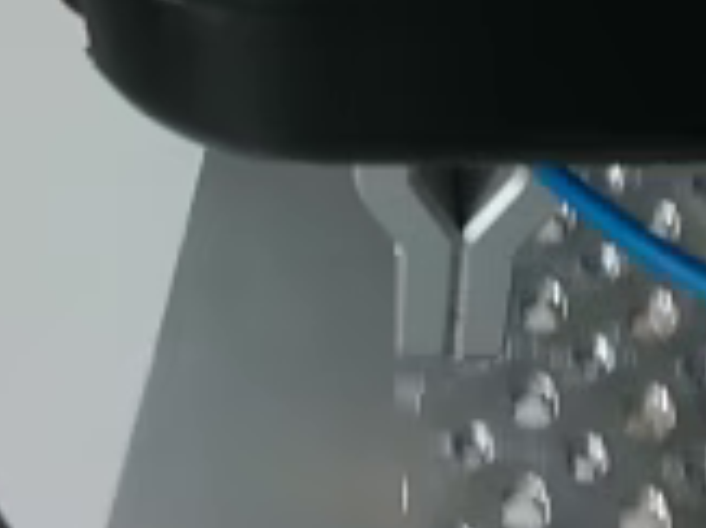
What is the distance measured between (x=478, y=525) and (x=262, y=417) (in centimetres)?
4.4

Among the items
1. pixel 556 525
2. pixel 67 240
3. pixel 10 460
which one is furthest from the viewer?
pixel 67 240

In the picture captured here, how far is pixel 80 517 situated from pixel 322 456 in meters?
0.045

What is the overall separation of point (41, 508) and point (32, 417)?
1.8cm

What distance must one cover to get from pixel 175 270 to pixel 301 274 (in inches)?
0.98

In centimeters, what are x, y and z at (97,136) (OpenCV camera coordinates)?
(-5.5, -2.7, 28.1)

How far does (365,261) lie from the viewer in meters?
0.255

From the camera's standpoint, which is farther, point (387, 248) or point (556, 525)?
point (387, 248)

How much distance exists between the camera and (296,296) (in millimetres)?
253

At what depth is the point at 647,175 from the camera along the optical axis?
10.20 inches

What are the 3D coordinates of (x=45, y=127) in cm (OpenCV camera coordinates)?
(-6.6, -2.9, 28.4)

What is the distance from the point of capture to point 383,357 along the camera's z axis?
244mm

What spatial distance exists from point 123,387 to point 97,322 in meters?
0.016

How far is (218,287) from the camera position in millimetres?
256

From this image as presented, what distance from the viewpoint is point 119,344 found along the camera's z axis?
0.254 metres

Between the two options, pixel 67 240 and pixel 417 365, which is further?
pixel 67 240

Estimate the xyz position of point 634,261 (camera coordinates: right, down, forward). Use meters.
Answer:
(0.054, 0.000, 0.250)

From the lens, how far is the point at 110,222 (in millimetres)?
269

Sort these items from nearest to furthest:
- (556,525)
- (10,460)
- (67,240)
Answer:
(556,525), (10,460), (67,240)

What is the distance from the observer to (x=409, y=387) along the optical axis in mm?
241

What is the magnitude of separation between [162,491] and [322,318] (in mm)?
44

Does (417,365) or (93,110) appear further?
(93,110)

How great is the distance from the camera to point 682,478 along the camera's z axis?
227mm
